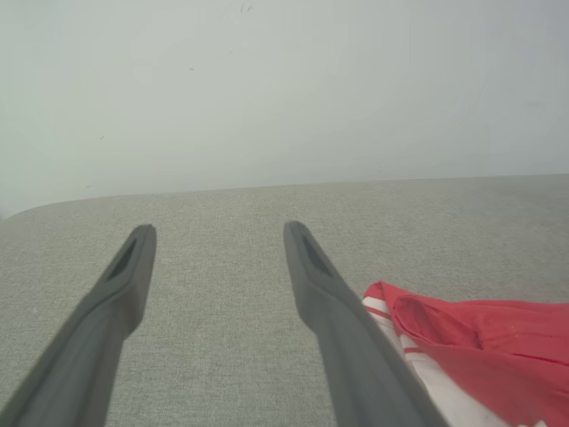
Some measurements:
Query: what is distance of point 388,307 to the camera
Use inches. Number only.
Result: 10.0
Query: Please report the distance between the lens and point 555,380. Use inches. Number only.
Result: 6.5
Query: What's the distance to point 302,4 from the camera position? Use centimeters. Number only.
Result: 56.6
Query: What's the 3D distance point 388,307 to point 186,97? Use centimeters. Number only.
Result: 54.7
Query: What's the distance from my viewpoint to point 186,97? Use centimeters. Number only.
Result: 62.2
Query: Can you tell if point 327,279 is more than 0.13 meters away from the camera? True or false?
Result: False
